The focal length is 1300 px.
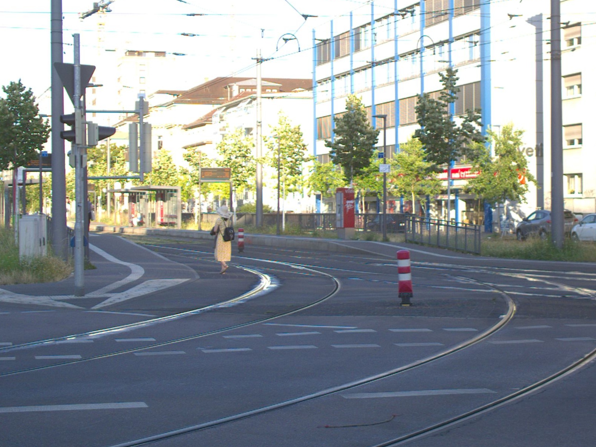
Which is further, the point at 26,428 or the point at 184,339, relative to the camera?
the point at 184,339

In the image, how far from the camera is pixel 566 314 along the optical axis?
17.7m

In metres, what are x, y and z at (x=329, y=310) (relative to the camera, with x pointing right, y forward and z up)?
(0.45, 18.57, -1.24)

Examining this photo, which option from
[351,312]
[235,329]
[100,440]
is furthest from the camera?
[351,312]

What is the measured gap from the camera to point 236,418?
9.45 meters

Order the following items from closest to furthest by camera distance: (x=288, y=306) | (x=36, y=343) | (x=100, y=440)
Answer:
(x=100, y=440)
(x=36, y=343)
(x=288, y=306)

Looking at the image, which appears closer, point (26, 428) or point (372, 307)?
point (26, 428)

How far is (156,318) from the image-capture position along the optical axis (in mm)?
17819

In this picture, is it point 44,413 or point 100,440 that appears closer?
point 100,440

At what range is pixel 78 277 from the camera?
27.5m

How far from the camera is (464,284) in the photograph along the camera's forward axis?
24474 mm

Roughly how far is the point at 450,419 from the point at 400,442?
0.80 metres

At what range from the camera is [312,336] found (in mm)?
15089

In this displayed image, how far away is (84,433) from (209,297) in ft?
41.5

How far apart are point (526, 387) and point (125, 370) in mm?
3793

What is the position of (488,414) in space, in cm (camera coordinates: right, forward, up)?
(140, 955, -139)

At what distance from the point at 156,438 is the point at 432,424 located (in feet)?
6.39

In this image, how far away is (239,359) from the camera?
12.8 meters

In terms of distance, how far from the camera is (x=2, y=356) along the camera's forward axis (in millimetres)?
13391

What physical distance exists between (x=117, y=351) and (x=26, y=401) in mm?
3427

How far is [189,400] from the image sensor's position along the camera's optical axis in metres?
10.3

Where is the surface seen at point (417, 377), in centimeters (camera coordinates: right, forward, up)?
(106, 1151, -135)

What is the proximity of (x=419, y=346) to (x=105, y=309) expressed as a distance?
6.52 metres
